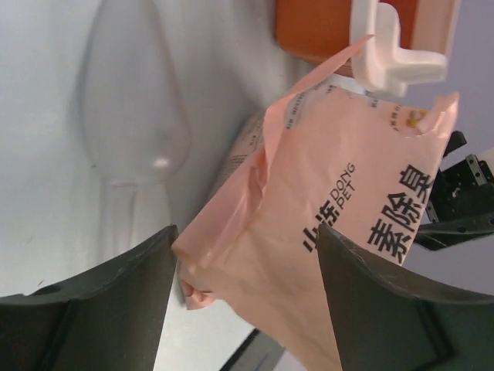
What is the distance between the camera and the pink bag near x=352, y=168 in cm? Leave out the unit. 21
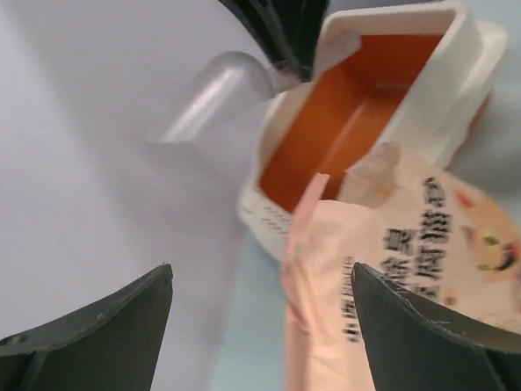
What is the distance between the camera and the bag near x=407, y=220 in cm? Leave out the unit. 29
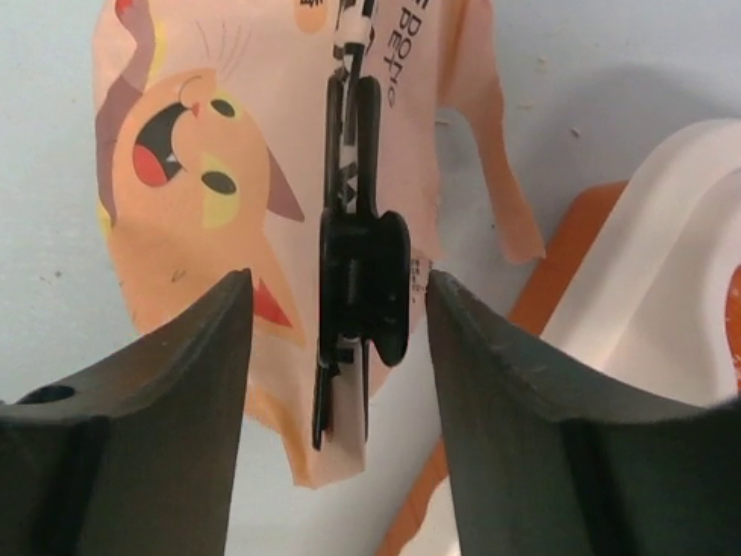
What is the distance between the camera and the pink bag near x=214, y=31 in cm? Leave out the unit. 19
